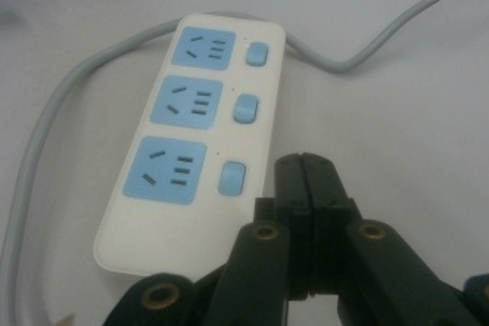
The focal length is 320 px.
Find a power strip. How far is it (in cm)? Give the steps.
Position in the image: (189, 188)
Edge pixels: (139, 127), (264, 175)
Size in the image = sqrt((264 - 139)**2 + (175 - 127)**2) = 134 px
True size ~ 7.0 cm
Distance from the camera = focal length * true size / size in the image = 320 * 7.0 / 134 = 16.7 cm
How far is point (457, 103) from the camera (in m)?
0.224
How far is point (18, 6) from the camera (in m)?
0.244
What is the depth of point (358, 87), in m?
0.226
